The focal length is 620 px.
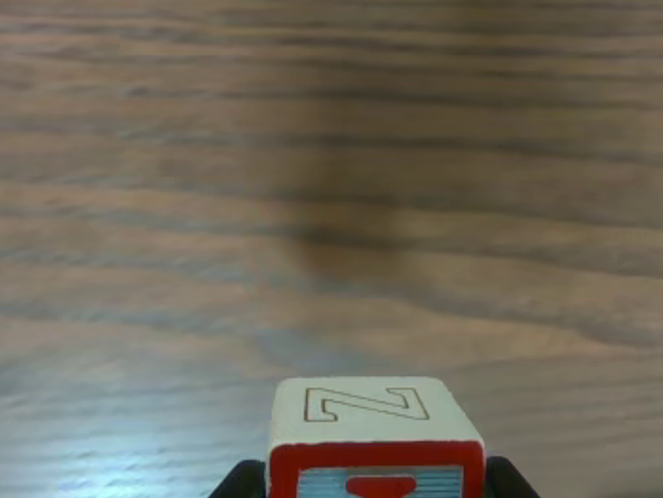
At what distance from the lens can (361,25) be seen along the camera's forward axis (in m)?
0.17

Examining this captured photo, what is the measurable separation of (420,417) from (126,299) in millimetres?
100

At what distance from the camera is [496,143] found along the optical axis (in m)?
0.17

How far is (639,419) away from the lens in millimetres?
172

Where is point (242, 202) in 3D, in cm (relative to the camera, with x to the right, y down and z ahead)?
(-2.3, -1.2, 16.7)

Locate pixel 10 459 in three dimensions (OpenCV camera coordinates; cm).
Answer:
(-8.5, 5.5, 16.5)

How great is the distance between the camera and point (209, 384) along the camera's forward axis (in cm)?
16.7

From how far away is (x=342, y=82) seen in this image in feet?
0.55

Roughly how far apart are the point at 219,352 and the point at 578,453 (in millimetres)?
106

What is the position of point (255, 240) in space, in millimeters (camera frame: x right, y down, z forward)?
(-20, -2, 167)

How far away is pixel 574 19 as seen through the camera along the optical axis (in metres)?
0.17

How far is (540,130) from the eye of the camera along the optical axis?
6.70 inches

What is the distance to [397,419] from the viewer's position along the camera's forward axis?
0.09 meters

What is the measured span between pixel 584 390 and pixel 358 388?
97 millimetres

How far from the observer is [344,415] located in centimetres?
9.1

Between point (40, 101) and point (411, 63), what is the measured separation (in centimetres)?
9.7

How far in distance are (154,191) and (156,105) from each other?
0.073ft

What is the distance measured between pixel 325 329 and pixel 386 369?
2.0cm
